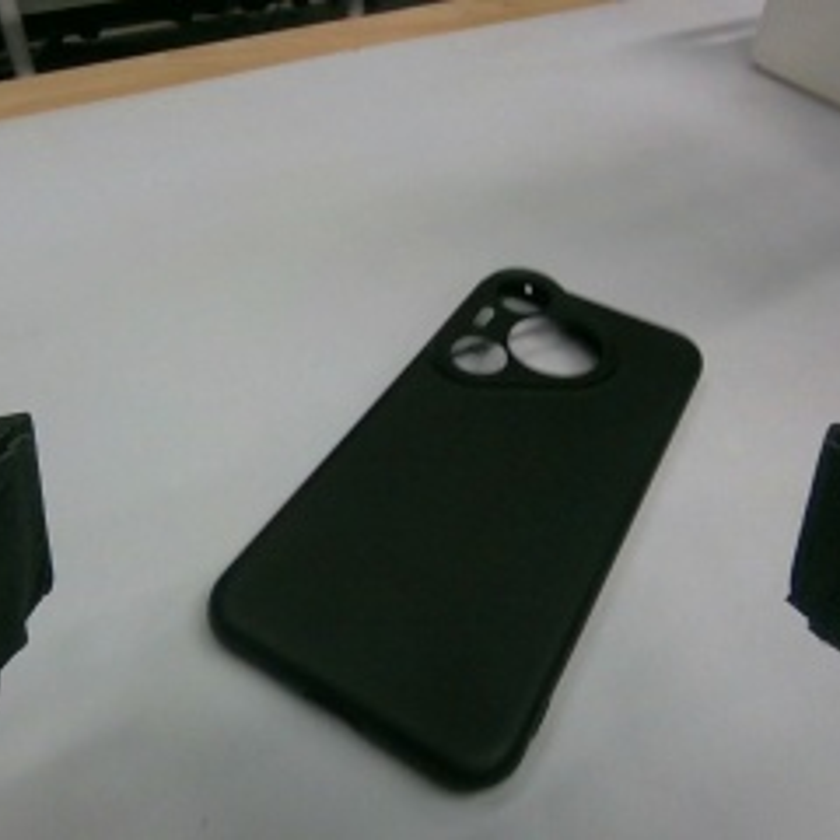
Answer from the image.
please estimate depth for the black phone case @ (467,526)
approximately 190 millimetres

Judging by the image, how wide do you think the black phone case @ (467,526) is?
approximately 76 millimetres

